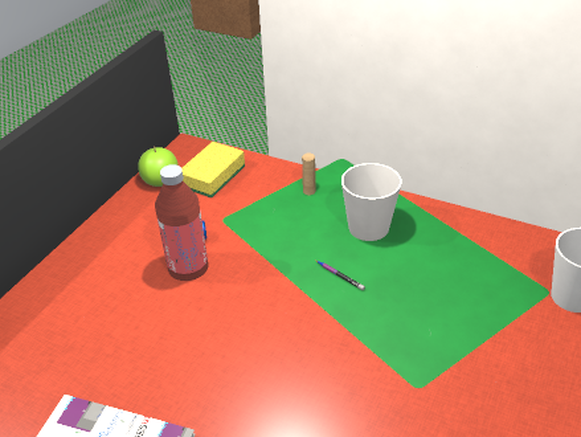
what depth is point 356,285 at
[a] 214 cm [b] 932 cm [c] 102 cm [d] 446 cm
[c] 102 cm
depth of the bottle at 180,227
[a] 98 cm [b] 201 cm
[a] 98 cm
Compute the depth of the cup at 369,211 in camera coordinates.
[a] 1097 cm [b] 105 cm [c] 502 cm [d] 230 cm
[b] 105 cm
Estimate the real-world distance between the cup at 369,211 and point 166,270.
[a] 16 cm [b] 32 cm
[b] 32 cm
Estimate the camera's range to point 327,268.
[a] 105 cm [b] 160 cm
[a] 105 cm
